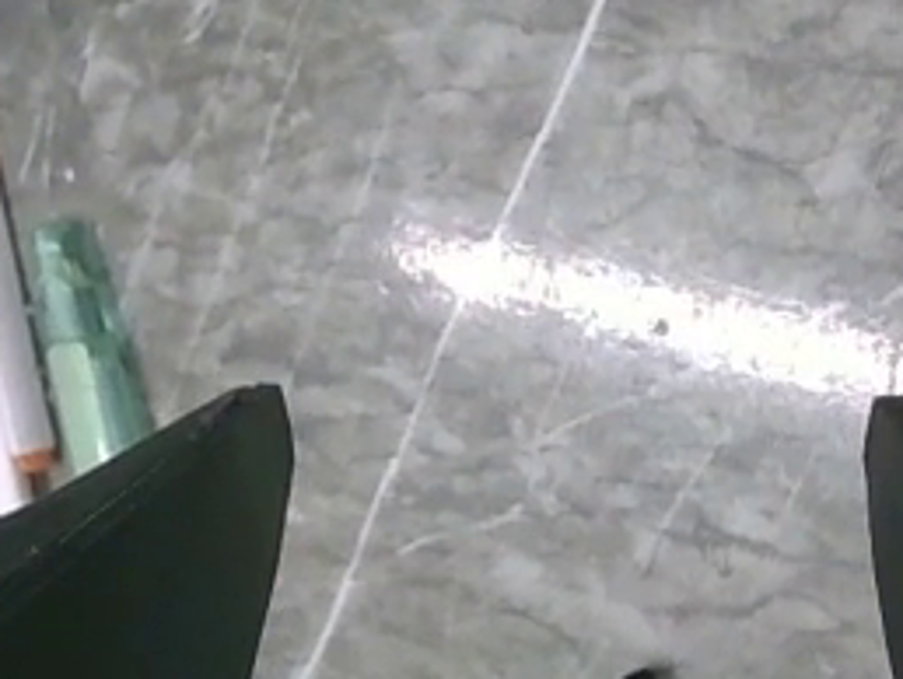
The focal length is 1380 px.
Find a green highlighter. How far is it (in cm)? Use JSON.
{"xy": [106, 418], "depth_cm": 41.2}
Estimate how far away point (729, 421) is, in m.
0.323
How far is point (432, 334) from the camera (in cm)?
36.1
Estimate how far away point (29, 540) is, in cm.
9.8
